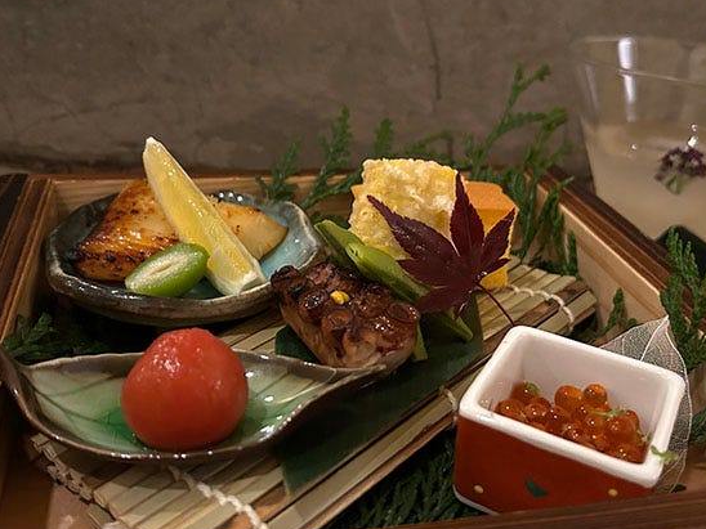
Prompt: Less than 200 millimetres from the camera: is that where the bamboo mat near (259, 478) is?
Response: No.

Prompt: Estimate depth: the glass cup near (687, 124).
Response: Roughly 438 millimetres.

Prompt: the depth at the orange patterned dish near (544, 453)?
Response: Roughly 272 millimetres.

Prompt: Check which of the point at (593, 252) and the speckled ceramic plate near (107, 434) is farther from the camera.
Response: The point at (593, 252).

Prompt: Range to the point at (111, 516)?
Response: Roughly 281 millimetres.

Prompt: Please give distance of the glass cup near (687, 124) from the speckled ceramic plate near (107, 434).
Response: Roughly 292 millimetres.

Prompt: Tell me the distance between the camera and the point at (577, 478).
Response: Roughly 270 millimetres.

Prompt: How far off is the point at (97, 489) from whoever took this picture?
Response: Roughly 282 millimetres.

